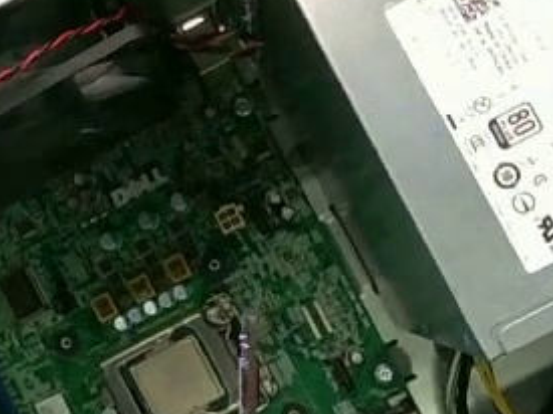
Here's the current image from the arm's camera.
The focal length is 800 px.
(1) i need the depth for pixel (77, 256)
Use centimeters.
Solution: approx. 34.9 centimeters
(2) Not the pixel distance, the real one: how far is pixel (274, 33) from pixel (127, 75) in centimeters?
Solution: approx. 5.3 centimeters
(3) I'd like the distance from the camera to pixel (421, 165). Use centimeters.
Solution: approx. 21.3 centimeters
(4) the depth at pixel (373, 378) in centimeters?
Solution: approx. 34.7 centimeters
